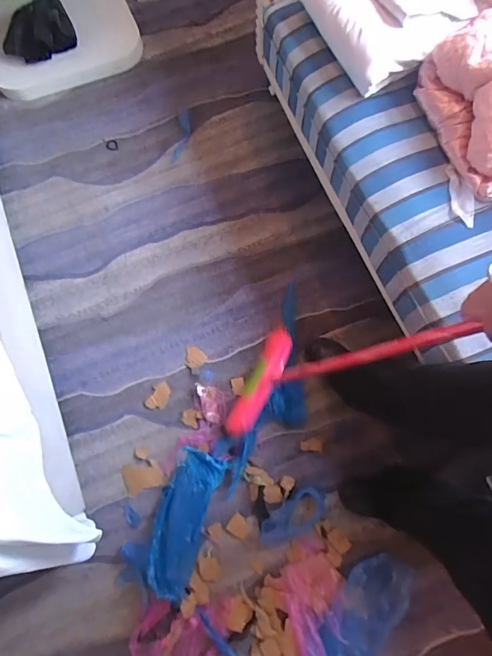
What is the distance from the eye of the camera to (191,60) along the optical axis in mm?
1375

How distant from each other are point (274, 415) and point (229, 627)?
0.528 metres

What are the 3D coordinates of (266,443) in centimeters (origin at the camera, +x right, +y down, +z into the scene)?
(5.8, 32.3, 118.0)

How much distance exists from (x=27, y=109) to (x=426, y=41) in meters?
1.279

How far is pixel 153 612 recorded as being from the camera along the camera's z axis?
0.998 m

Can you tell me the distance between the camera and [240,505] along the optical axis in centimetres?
113.0

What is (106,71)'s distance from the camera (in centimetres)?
141.8

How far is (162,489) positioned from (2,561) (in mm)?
417

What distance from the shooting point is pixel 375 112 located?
95.7cm

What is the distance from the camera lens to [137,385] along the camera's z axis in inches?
48.08

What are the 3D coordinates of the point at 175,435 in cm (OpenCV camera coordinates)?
(-19.9, 30.5, 118.0)

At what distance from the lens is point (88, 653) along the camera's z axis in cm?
107.2

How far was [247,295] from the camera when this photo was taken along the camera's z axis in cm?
127.9

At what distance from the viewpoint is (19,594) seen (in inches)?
42.04

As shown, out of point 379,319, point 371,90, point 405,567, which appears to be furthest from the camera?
point 379,319

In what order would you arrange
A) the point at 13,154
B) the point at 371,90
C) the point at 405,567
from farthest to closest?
the point at 13,154 > the point at 405,567 > the point at 371,90

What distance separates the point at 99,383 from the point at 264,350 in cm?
49.7

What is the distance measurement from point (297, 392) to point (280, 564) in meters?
0.444

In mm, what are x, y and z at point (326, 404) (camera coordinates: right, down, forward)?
(229, 218, 1197)

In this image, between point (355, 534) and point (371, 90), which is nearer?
point (371, 90)

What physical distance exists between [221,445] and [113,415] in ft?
1.077

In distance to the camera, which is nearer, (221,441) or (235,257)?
(221,441)

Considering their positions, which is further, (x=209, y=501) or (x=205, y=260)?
(x=205, y=260)
